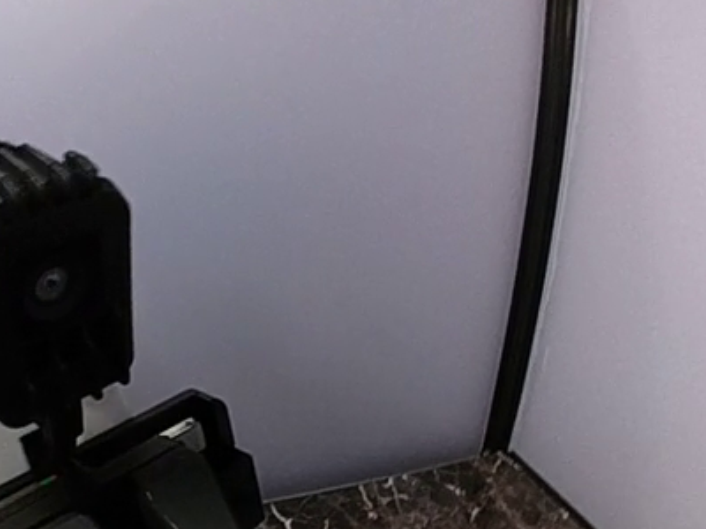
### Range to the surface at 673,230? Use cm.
60.1

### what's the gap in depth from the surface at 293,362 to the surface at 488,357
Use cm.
13.7

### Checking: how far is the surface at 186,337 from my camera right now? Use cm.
63.8

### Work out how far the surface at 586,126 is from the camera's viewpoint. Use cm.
71.2

